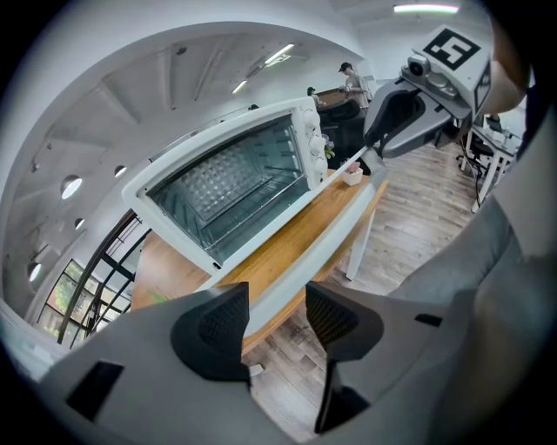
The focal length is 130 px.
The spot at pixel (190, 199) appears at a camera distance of 38.2 cm.
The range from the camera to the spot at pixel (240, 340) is 7.0 cm.
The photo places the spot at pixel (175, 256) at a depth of 41.5 cm.
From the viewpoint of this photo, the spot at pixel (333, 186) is 40.2 cm away.
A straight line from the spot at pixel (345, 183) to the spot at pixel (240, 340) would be 45.5 cm long.
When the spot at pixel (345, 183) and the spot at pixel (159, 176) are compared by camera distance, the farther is the spot at pixel (345, 183).
